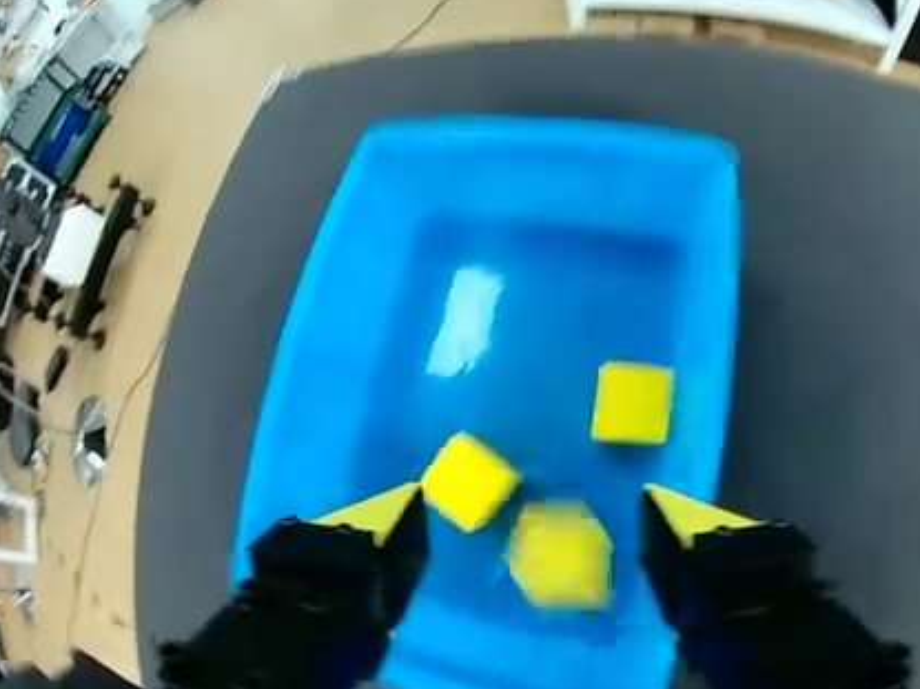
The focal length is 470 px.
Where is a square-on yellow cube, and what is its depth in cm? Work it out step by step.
Location: (635, 402)
Edge pixels: (629, 443), (637, 364)
Span in the image = √((637 - 629)² + (443 - 364)²) = 79 px
True span ≈ 3.4 cm
Distance = focal length · true span / span in the image = 470 · 3.4 / 79 = 20.2 cm
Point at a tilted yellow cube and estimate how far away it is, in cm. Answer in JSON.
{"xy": [466, 479], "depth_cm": 18.4}
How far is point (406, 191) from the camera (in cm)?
23.8
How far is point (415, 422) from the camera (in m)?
0.22
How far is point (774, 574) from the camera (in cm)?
7.7
